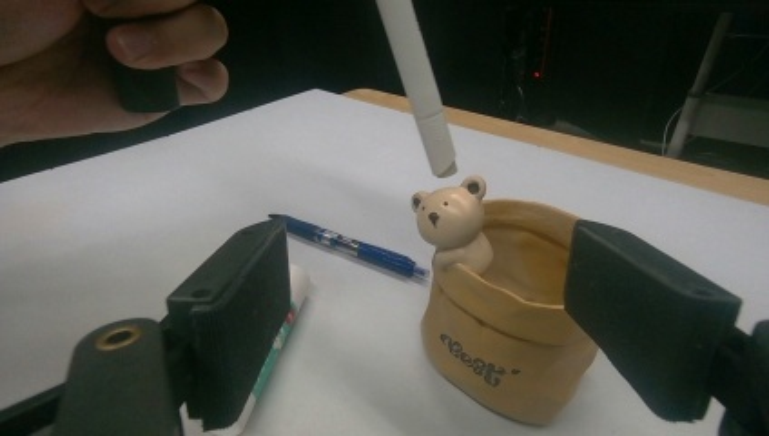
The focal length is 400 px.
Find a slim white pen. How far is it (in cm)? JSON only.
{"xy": [423, 109], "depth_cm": 16.2}
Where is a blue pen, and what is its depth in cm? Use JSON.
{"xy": [383, 258], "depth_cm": 27.4}
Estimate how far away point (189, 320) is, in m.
0.063
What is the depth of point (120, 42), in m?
0.156
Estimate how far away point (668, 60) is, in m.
1.402
